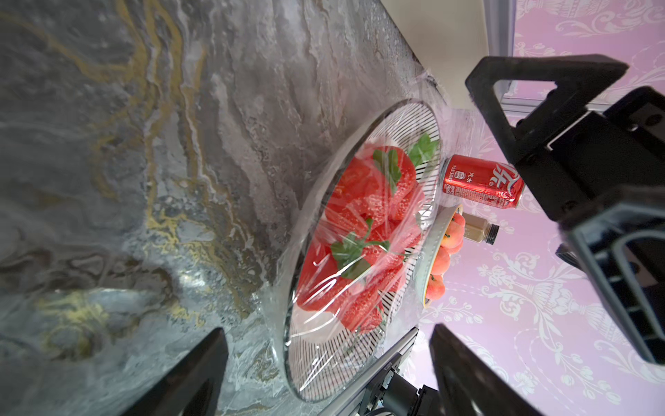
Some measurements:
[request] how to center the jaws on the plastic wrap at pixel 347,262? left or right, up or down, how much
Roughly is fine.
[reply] Right: 0.01m, then up: 0.01m.
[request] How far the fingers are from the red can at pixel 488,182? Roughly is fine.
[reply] 0.37m.
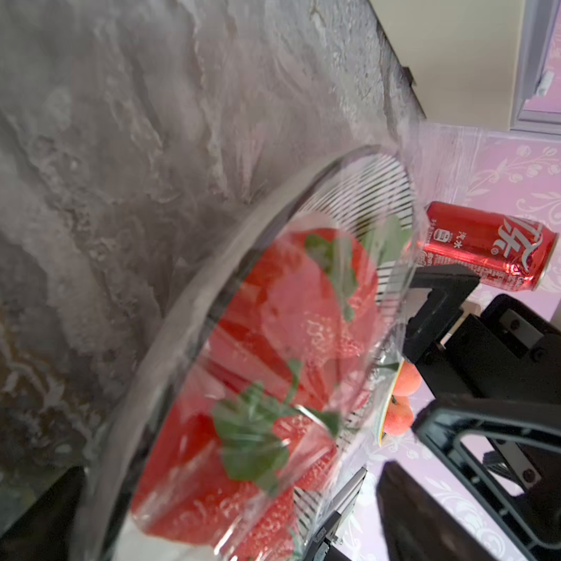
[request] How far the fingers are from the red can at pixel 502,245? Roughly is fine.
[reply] 0.35m.
